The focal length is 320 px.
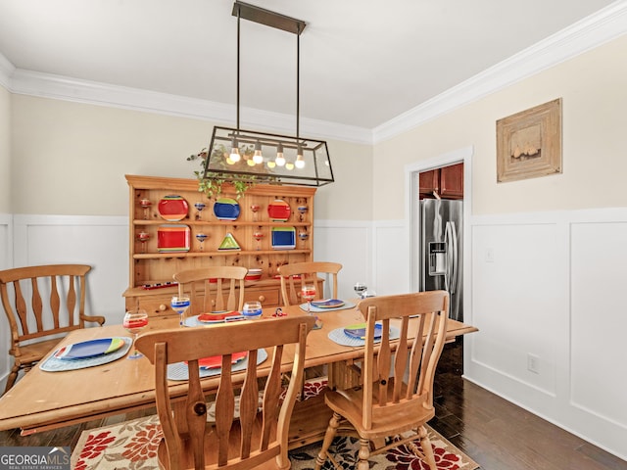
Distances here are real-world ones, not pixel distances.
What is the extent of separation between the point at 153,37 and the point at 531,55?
264 cm

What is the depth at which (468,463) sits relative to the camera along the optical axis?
69.1 inches

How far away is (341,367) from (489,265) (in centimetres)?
151

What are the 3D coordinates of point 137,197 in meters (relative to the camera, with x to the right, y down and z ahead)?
(-1.60, -0.34, 2.90)

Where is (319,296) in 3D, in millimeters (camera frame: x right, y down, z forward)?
(60, 578, 2998)

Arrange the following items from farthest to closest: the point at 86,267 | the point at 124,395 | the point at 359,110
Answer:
the point at 359,110 > the point at 86,267 > the point at 124,395

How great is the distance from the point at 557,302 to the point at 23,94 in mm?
4404

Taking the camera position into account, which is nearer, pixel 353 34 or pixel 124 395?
pixel 124 395

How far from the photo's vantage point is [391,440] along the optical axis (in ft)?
6.41

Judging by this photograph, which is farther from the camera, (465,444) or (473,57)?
(473,57)

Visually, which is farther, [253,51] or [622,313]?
[253,51]

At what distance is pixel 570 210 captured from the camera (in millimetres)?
2105

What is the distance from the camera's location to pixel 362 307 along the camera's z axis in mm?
1262

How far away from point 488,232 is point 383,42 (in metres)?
1.69

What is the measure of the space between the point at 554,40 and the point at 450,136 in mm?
1009

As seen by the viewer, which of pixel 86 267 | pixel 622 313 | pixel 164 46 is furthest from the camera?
pixel 86 267

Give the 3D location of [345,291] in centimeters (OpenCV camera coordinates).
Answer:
(39, 69, 388)

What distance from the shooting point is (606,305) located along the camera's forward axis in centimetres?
194

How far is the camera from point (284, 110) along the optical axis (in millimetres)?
3396

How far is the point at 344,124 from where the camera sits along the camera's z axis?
3.80 m

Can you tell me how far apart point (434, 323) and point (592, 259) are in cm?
135

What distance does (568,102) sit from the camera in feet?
6.96

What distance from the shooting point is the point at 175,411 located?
1.13 metres
